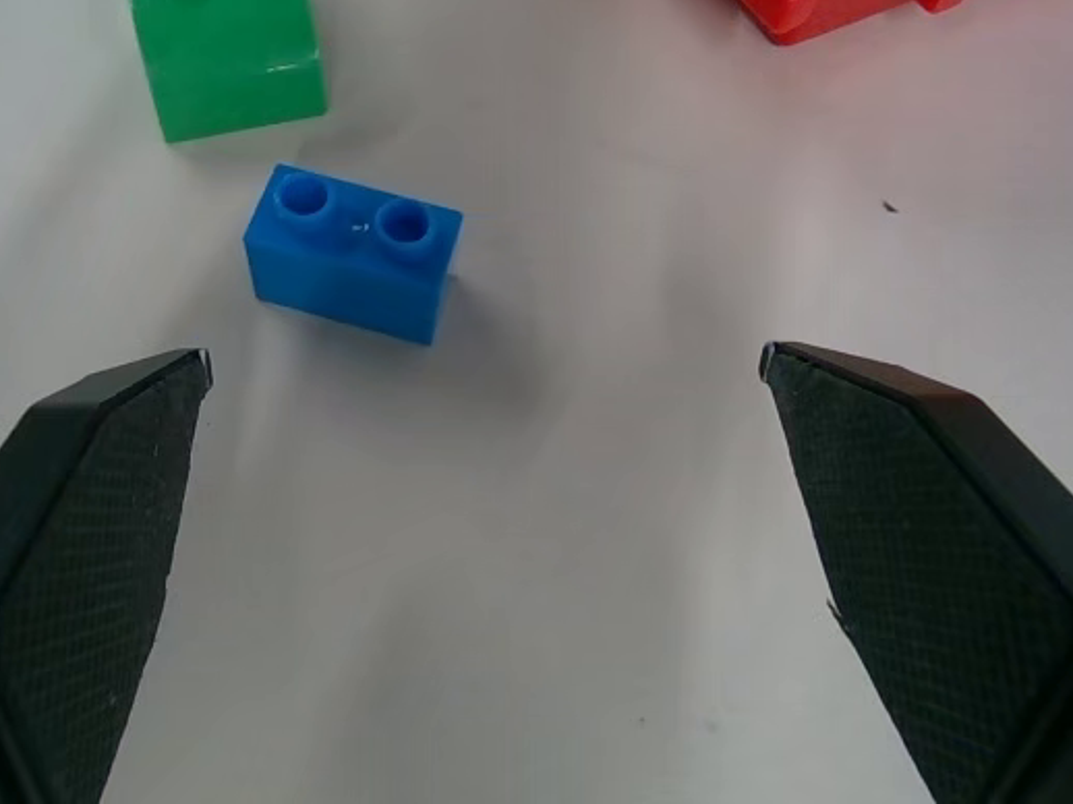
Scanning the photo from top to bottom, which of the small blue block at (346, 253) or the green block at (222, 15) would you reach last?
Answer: The small blue block
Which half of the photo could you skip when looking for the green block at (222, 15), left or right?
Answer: Right
